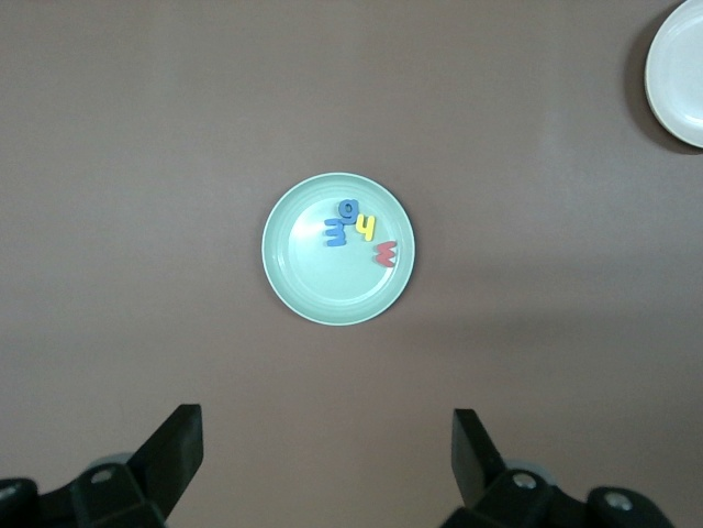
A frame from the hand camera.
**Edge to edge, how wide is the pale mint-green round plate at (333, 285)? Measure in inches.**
7.9 in

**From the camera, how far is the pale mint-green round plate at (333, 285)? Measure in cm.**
57.9 cm

